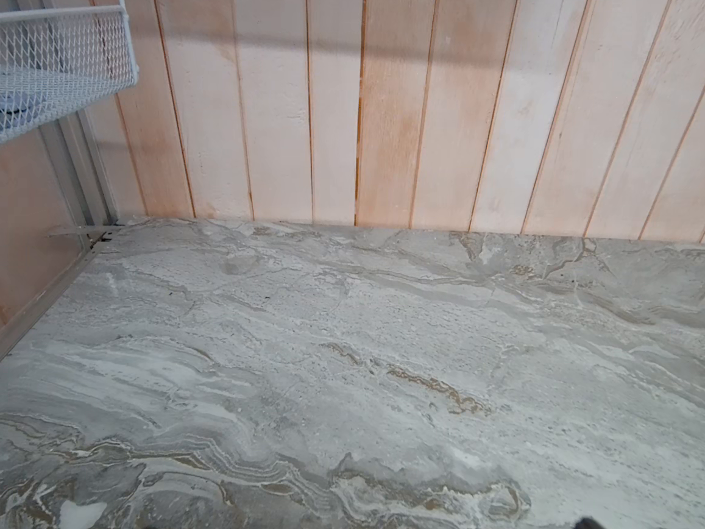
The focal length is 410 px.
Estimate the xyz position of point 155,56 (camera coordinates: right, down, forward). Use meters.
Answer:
(-0.189, -0.184, 0.426)

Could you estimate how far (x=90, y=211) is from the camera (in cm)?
46.5

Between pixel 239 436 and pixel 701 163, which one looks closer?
pixel 239 436

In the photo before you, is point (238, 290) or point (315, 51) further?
point (315, 51)

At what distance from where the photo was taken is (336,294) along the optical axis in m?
0.35

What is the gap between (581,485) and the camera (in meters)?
0.21

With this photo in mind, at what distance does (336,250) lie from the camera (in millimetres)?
413

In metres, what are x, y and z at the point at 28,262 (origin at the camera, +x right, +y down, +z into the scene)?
(-0.309, 0.000, 0.405)

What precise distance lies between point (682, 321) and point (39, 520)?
1.531ft

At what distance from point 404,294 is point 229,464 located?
19.4 cm

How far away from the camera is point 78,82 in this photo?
298 millimetres

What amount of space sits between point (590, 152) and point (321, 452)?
0.42 meters

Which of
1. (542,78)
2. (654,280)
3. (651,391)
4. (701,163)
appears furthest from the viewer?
(701,163)

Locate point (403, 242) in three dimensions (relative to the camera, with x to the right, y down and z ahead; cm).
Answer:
(5.4, -1.9, 43.1)

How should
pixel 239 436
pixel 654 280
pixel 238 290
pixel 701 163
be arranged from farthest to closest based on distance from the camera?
pixel 701 163
pixel 654 280
pixel 238 290
pixel 239 436

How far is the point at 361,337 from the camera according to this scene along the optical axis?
0.31 meters

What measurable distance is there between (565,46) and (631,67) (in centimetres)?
7.4

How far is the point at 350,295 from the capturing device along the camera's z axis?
0.35 meters

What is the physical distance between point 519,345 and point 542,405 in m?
0.06

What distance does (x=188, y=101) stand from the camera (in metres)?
0.44

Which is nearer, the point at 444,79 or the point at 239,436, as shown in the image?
the point at 239,436

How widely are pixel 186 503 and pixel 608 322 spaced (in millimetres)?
335

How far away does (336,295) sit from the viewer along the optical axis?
35.3 cm
